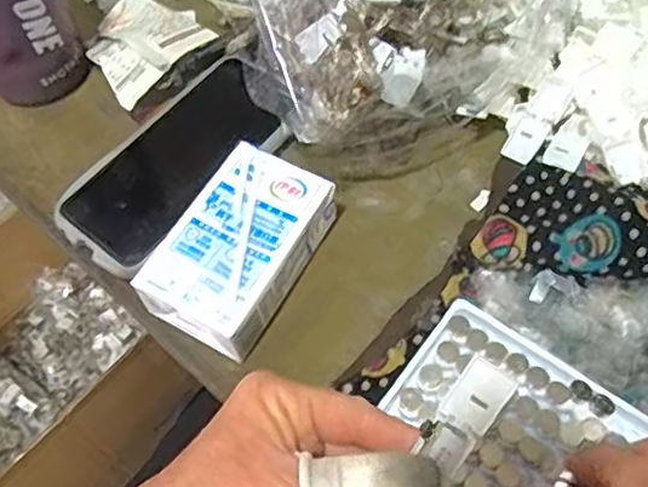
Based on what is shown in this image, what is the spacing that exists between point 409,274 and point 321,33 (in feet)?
0.50

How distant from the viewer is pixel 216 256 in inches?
14.23

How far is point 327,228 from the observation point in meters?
0.41

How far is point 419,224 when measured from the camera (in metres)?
0.41

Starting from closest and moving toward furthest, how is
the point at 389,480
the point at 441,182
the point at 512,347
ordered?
the point at 389,480
the point at 512,347
the point at 441,182

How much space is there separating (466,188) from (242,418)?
0.23 m

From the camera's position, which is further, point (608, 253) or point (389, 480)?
point (608, 253)

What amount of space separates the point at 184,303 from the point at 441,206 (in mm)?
170

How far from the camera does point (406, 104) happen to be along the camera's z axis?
402mm

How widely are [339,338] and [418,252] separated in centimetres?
7.1

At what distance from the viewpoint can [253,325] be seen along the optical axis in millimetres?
363

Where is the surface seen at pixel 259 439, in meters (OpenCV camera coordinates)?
(-0.025, 0.075, 0.262)

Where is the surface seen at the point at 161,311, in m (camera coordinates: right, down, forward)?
(-0.090, 0.038, 0.373)

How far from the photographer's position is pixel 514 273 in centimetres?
38.2

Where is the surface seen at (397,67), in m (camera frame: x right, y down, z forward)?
(0.042, -0.101, 0.386)

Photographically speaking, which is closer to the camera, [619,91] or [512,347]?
[512,347]

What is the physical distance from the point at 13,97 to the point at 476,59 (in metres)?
0.31

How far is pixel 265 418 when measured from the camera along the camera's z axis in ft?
0.88

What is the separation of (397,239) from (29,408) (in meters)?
0.66

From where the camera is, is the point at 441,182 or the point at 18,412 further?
the point at 18,412

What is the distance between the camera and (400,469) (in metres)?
0.26

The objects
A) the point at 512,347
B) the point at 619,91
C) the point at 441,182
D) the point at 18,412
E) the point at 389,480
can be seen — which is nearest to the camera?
the point at 389,480

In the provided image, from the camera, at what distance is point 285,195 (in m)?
0.38
